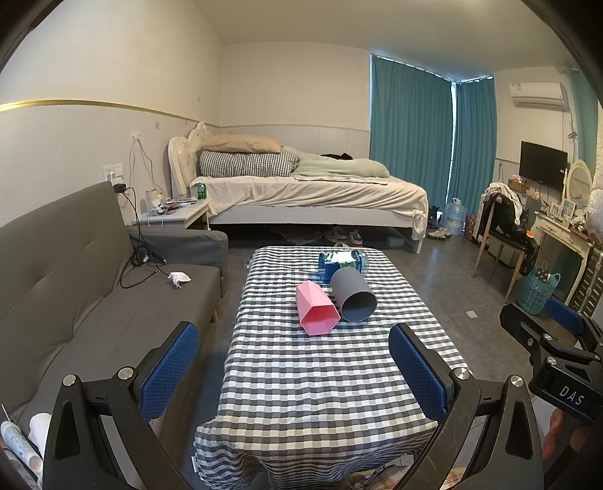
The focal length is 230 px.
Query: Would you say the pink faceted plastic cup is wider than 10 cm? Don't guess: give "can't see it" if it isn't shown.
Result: No
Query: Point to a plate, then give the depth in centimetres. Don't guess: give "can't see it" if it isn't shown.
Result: can't see it
